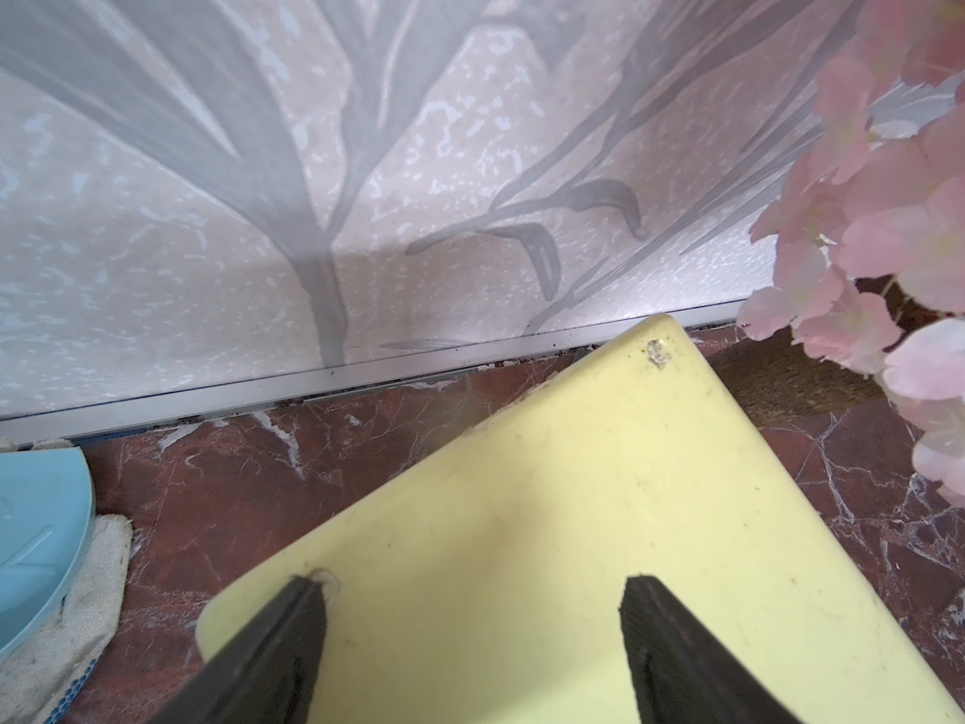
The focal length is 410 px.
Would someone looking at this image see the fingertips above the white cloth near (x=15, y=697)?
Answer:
Yes.
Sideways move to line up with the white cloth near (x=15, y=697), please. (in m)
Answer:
Looks like 0.264 m to the left.
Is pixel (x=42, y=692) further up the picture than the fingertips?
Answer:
No.
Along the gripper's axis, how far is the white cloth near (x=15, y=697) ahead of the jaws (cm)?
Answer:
Still 6.8 cm.
